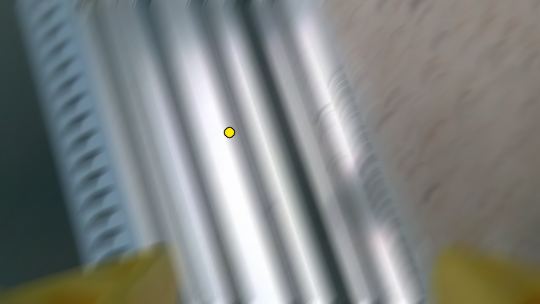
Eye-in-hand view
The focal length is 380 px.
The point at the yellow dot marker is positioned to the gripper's left.
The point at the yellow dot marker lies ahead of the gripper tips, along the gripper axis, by nine centimetres.
